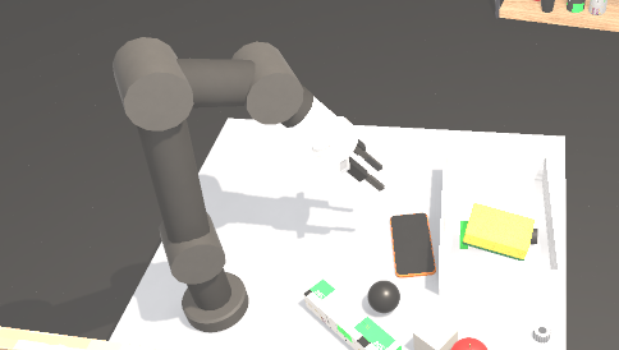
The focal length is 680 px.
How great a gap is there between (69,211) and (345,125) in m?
1.60

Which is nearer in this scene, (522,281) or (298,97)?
(298,97)

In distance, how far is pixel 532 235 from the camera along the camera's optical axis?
1.18 meters

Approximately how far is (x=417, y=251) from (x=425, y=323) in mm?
197

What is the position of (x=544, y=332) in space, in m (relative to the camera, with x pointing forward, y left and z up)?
(1.073, -0.385, -0.259)

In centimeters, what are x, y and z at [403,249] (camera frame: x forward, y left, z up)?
(124.5, -17.5, -13.9)

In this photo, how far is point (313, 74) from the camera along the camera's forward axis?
9.180ft

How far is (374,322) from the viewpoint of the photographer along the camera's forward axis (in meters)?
1.10

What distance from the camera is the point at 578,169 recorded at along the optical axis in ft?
7.14

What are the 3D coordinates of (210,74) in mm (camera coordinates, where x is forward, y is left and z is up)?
(928, 132, 134)

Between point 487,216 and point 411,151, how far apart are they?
0.34m

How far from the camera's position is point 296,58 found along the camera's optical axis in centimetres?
290.8

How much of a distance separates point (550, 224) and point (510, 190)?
154 mm

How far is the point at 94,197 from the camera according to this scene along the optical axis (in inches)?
95.82

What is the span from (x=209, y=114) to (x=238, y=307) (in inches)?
63.63

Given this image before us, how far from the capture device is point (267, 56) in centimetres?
99.4

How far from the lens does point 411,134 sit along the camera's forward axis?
4.909 ft

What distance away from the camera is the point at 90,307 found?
2.06m

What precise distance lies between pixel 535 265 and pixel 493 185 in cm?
21.5
